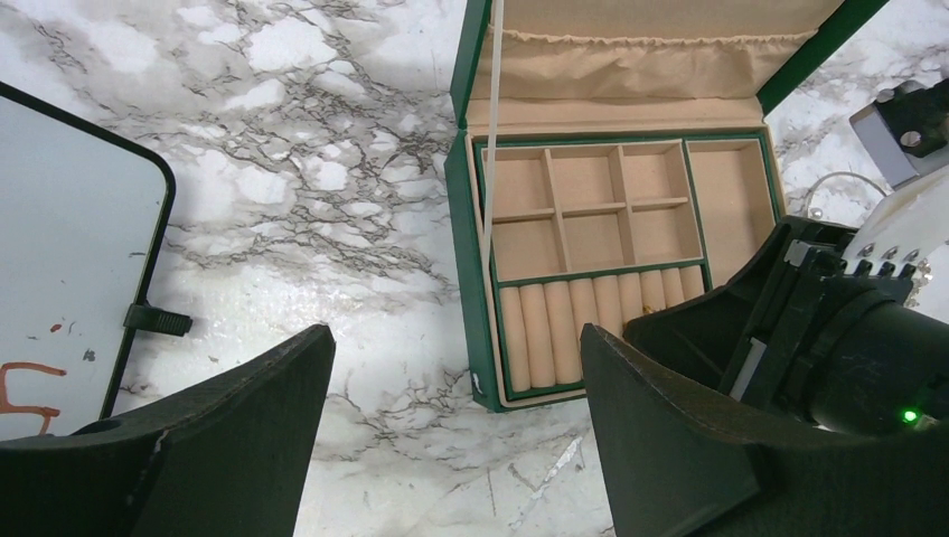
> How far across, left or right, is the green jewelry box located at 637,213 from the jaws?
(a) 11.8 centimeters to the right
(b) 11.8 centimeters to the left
a
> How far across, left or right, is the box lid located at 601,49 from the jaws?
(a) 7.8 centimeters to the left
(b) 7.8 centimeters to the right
b
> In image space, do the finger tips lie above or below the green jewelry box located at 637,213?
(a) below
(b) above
a
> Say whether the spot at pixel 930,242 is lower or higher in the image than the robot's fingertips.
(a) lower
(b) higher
b
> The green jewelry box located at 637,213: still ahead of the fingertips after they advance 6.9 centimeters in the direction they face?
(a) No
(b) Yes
b
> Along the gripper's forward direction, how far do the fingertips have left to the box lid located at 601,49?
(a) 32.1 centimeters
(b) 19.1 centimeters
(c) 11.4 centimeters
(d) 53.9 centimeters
b
